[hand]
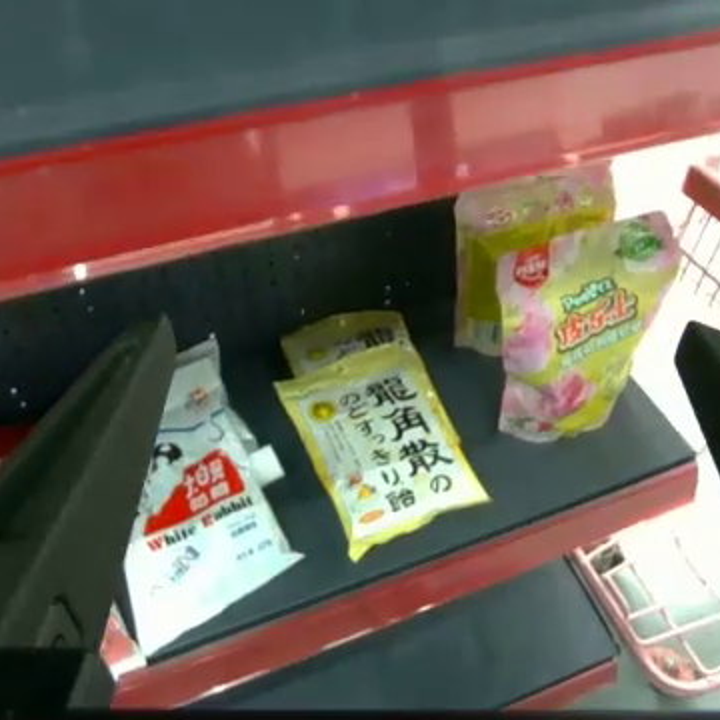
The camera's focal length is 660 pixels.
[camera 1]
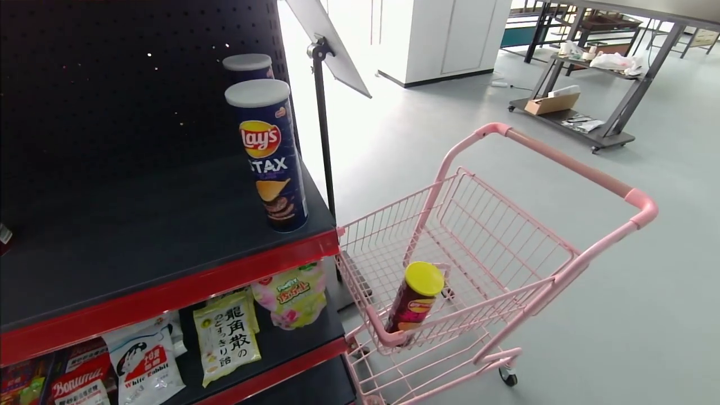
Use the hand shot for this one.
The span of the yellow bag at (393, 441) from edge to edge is 12.9cm.
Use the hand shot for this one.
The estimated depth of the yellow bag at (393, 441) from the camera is 58.1cm.
